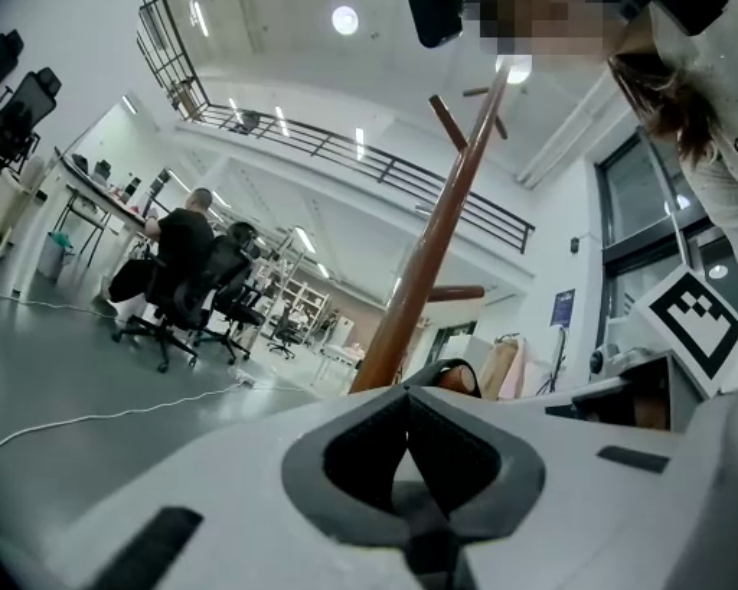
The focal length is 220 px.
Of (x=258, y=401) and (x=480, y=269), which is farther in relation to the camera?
(x=480, y=269)

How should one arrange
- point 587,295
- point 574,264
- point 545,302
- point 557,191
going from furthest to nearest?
1. point 557,191
2. point 545,302
3. point 574,264
4. point 587,295

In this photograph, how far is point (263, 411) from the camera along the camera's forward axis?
1599 millimetres

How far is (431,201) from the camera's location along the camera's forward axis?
10.144 ft

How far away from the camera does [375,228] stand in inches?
132.00

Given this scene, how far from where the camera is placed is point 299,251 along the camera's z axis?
345.3 cm

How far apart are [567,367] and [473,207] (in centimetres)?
264.4

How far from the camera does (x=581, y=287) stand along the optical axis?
5.377ft

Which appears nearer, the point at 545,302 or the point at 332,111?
the point at 545,302

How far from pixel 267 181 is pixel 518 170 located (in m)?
4.746

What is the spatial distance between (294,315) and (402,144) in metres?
4.318

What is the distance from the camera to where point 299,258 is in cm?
335.0

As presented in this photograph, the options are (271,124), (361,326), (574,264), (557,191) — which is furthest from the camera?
(361,326)

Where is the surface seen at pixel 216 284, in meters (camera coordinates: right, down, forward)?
(-1.158, -0.062, 1.527)

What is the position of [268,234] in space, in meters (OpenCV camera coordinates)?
(-1.477, -0.860, 3.034)

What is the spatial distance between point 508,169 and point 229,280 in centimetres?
473.2

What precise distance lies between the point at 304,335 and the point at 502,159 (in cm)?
564.7

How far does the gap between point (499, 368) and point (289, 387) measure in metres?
2.414

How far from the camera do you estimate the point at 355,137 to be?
11.074 ft

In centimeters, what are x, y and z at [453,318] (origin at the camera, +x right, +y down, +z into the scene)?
(193.4, 55.5, 476.9)

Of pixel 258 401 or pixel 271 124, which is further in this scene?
pixel 271 124

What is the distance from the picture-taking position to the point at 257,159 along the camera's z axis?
121.91 inches

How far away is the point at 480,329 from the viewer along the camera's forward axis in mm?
3610
